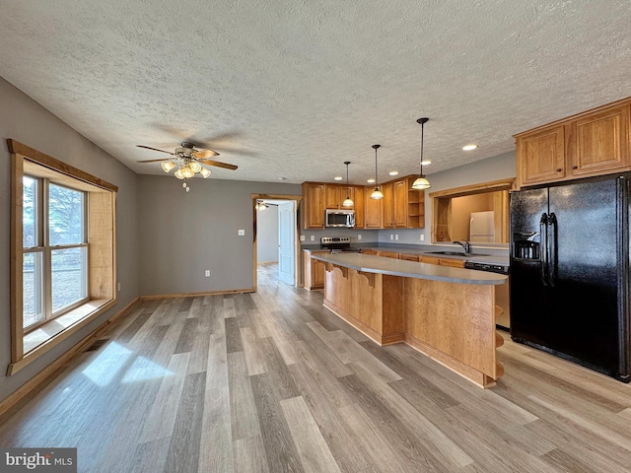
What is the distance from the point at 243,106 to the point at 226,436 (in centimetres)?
246

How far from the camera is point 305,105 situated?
223 centimetres

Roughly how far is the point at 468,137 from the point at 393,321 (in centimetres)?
233

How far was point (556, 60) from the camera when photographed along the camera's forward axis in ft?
5.41

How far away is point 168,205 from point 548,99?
18.3 ft

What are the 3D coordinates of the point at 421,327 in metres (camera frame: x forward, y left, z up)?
(2.68, -1.11, -0.96)

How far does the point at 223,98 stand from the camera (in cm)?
210

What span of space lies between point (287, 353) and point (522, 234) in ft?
9.28

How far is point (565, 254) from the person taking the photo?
246 cm

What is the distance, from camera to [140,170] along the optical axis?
454cm

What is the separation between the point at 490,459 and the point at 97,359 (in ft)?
10.9

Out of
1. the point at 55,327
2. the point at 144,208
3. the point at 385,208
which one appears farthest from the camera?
the point at 385,208

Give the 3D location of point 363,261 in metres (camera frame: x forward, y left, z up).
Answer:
(3.07, -0.57, -0.30)

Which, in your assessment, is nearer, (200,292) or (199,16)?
(199,16)

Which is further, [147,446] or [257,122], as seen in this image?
[257,122]

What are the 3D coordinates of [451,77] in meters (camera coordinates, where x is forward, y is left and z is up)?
(1.82, -0.97, 1.13)

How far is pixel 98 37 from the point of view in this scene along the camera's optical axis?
1.44 metres

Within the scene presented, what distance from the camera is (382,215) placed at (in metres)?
5.92

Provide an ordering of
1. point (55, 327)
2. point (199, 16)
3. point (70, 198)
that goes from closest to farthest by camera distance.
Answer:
1. point (199, 16)
2. point (55, 327)
3. point (70, 198)

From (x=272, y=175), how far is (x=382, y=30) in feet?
12.4

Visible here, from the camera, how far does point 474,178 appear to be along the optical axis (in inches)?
163

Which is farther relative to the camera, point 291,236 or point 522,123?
point 291,236

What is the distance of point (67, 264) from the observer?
119 inches
